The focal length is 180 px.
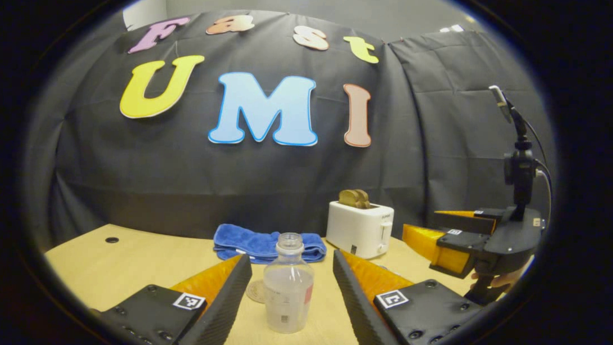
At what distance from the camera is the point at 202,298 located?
0.192ft

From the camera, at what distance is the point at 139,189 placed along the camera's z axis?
468 millimetres

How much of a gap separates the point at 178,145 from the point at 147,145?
0.155 meters

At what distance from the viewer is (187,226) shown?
0.523 m

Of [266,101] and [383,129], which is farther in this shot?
[383,129]

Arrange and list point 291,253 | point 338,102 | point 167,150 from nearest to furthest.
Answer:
point 291,253 → point 167,150 → point 338,102

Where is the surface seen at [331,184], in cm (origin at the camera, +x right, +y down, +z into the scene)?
(9.4, 4.9, 66.7)

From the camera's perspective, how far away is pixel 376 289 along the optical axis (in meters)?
0.078

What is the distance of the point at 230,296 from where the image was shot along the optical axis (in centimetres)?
7.6

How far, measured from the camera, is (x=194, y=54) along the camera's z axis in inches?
20.70

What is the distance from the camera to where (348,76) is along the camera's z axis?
2.396 feet

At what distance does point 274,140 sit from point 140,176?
22.18 inches

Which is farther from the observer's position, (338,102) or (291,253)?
(338,102)

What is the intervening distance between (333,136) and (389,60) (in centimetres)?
78.6

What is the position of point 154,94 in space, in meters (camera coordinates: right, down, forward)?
(-0.621, -0.385, 0.473)

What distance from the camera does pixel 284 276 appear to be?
0.175 metres

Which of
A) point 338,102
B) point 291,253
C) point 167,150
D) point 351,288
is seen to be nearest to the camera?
point 351,288

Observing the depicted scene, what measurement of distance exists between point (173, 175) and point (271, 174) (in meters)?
0.365

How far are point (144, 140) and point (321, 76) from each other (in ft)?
2.638

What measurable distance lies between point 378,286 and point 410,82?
115.8 cm

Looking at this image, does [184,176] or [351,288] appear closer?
[351,288]

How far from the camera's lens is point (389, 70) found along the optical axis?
822 mm

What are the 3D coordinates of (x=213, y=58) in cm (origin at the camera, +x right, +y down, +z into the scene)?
(-39.0, -57.7, 55.0)
